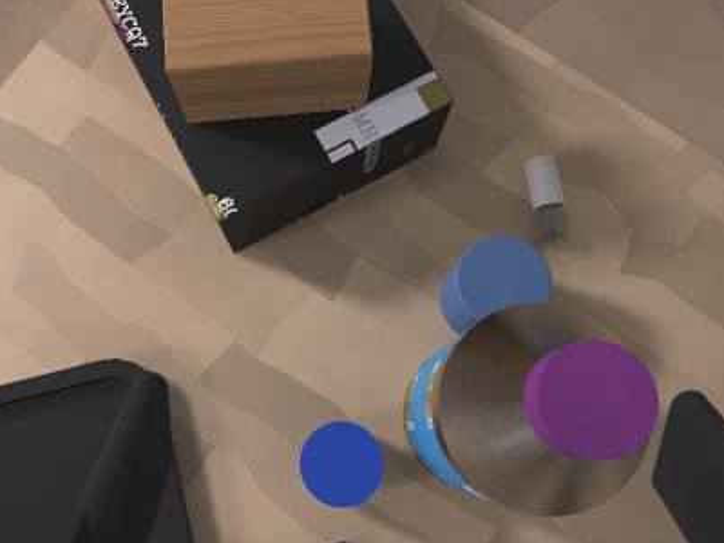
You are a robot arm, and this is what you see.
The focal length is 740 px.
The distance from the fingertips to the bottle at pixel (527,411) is 9.5 centimeters.
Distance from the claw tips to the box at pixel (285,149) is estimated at 20.6 centimeters.
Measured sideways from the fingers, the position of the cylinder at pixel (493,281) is 5.5 centimeters right.
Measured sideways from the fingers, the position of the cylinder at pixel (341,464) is 0.6 centimeters left.
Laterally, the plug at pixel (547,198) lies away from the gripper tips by 8.7 centimeters right.
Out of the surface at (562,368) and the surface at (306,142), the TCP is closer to the surface at (562,368).
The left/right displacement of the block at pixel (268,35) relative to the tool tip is 3.4 centimeters left.
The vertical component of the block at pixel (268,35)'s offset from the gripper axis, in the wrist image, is 4.0 centimeters up.
